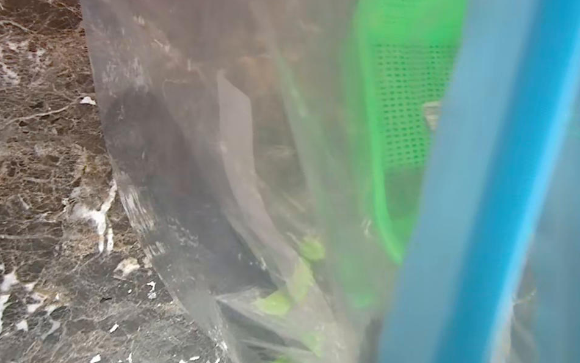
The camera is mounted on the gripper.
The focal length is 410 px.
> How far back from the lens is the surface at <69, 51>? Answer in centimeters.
The depth is 34.8 cm.
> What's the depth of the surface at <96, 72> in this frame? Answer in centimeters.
35.4 cm, roughly.
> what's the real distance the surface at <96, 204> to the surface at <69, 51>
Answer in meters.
0.109 m or so.
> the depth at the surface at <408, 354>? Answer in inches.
3.2 in.
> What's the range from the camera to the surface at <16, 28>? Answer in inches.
Depth: 13.2 in.
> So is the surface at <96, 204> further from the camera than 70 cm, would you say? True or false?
false
